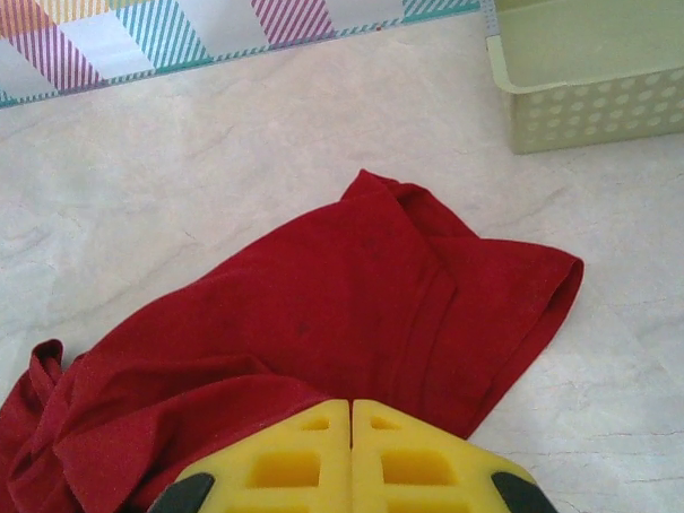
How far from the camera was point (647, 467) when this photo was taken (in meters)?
0.263

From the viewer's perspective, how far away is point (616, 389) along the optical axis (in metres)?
0.285

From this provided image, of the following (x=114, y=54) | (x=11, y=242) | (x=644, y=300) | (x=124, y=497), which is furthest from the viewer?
(x=114, y=54)

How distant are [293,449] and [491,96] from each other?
1.391 ft

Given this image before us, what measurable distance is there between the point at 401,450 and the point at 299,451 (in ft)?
0.054

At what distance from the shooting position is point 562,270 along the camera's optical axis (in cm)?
30.6

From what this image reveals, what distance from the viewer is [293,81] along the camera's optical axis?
51.1 centimetres

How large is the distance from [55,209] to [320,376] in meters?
0.406

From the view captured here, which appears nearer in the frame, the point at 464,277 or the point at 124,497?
the point at 124,497

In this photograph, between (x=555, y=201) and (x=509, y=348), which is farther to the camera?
(x=555, y=201)

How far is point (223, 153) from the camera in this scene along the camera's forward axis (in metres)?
0.488

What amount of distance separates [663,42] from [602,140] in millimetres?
124

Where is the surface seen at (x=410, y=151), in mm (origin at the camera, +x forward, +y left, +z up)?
(419, -65, 99)

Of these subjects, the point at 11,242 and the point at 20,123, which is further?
the point at 20,123

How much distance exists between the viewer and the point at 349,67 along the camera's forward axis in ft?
1.627

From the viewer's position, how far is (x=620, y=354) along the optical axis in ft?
0.964

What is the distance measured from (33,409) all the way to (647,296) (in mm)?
491

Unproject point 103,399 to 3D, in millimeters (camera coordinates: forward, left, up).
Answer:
(303, 163, -98)

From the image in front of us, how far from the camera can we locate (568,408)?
28.8cm

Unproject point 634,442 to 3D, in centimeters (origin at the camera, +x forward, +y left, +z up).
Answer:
(27.0, -18.0, -11.5)

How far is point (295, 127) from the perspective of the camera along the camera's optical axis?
0.476 meters

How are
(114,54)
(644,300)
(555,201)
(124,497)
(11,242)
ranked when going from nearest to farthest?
1. (124,497)
2. (644,300)
3. (555,201)
4. (11,242)
5. (114,54)

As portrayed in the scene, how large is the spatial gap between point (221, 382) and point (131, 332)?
0.342 feet
